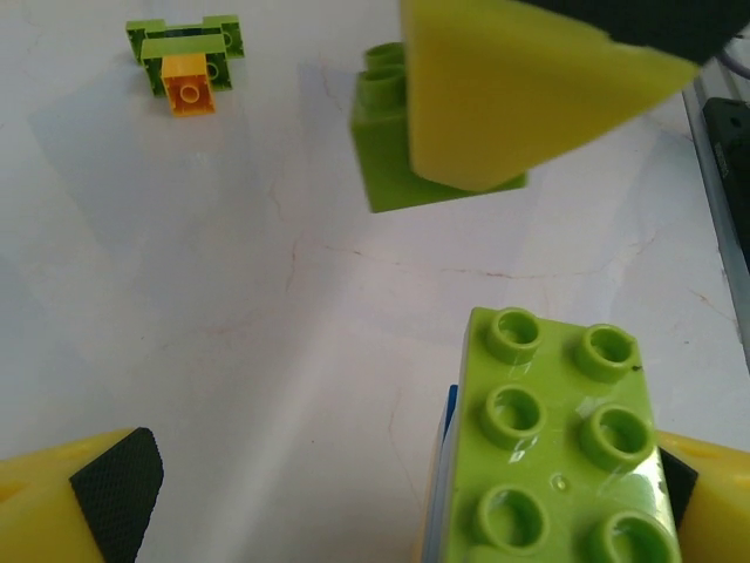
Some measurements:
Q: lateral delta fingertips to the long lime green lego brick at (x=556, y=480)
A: Right by 2.6cm
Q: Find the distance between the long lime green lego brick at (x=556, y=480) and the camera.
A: 6.9cm
